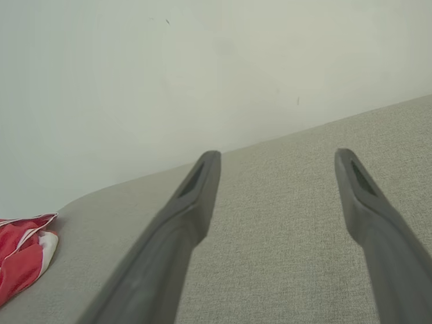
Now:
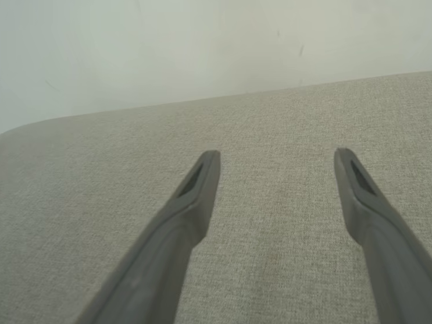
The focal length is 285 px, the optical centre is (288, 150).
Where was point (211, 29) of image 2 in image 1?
[224, 97]
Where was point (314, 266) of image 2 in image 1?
[323, 242]
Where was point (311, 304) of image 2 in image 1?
[324, 262]
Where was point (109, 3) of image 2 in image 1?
[143, 90]
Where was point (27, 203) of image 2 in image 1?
[120, 247]
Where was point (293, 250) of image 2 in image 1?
[310, 237]
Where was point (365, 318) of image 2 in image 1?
[355, 262]
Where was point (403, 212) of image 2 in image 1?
hidden
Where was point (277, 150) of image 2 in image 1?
[291, 180]
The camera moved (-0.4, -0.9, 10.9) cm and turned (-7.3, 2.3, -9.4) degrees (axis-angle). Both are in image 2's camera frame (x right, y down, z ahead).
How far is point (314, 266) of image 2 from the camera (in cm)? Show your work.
Same point in image 1: (323, 242)
Lens distortion: small
Corrected for the turn = (323, 242) rotated by (7.3, -2.3, 9.4) degrees = (299, 207)
Parallax in y = 207 - 266 = -59 px
Pixels from centre = 207 - 150 = 57 px
Depth = (focal length × move down - pixels from centre × move ahead) / parallax = (285 × (-0.9) - 57 × 10.9) / (-59) = (-256.5 - 621.3) / (-59) = -877.8 / (-59) = 14.9 cm
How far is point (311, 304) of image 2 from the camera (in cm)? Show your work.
Same point in image 1: (324, 262)
Lens distortion: small
Corrected for the turn = (324, 262) rotated by (7.3, -2.3, 9.4) degrees = (296, 225)
Parallax in y = 225 - 304 = -79 px
Pixels from centre = 225 - 150 = 75 px
Depth = (focal length × move down - pixels from centre × move ahead) / parallax = (285 × (-0.9) - 75 × 10.9) / (-79) = (-256.5 - 817.5) / (-79) = -1074 / (-79) = 13.6 cm
